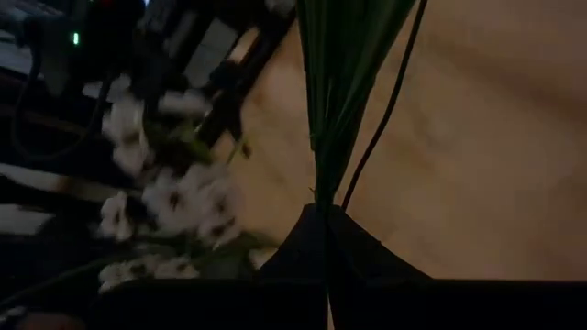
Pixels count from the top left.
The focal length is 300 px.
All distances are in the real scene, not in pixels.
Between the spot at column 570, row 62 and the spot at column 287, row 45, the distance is 48.5 cm.
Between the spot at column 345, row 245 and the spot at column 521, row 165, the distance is 32.2 cm.
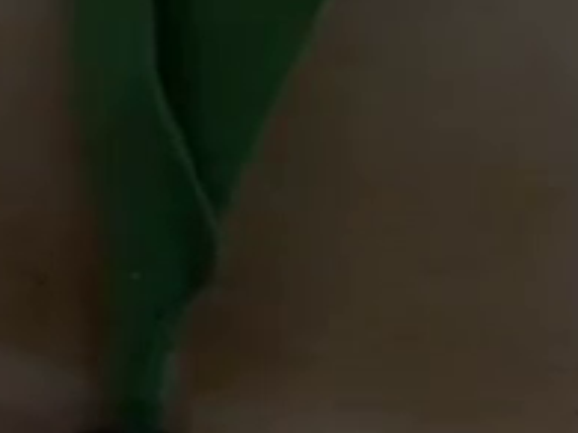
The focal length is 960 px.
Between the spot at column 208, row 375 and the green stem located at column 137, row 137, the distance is 2.8 cm.
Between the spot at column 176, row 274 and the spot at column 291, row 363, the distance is 1.7 cm.
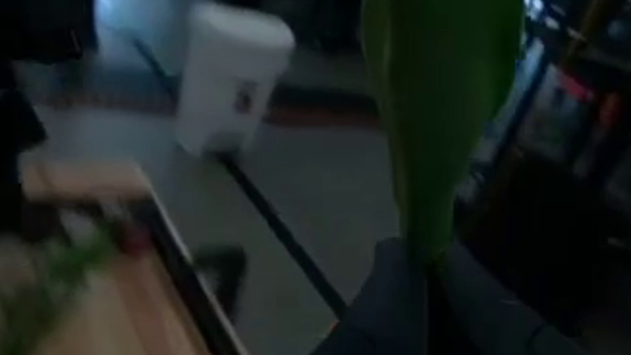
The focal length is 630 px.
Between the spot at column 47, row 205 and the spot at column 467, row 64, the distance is 80.5 cm.
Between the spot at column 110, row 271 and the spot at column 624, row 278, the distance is 239.4 cm.
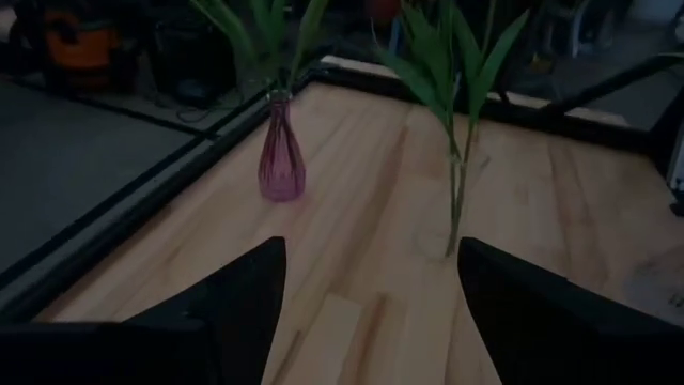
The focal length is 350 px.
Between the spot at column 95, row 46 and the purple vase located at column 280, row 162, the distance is 261.3 cm.
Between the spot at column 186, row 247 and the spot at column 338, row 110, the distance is 42.9 cm.
